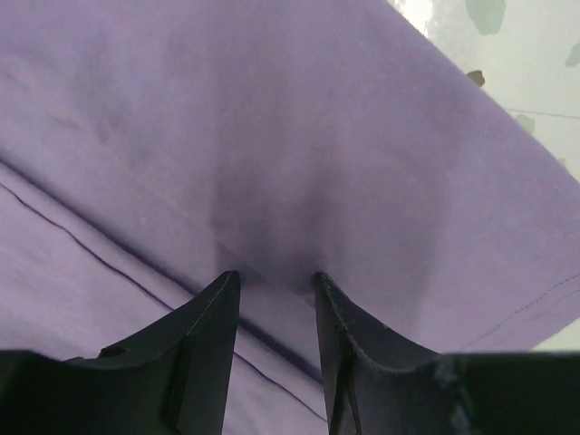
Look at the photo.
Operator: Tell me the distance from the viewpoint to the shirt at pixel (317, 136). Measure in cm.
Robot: It's about 13 cm away.
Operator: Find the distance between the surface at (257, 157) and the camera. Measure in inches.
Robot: Somewhere near 5 in.
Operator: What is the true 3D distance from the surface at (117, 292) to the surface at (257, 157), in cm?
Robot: Looks like 9 cm.
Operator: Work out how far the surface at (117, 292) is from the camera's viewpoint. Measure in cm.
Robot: 15 cm.
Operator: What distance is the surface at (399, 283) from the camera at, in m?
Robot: About 0.15 m from the camera.
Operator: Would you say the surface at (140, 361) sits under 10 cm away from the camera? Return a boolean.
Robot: true
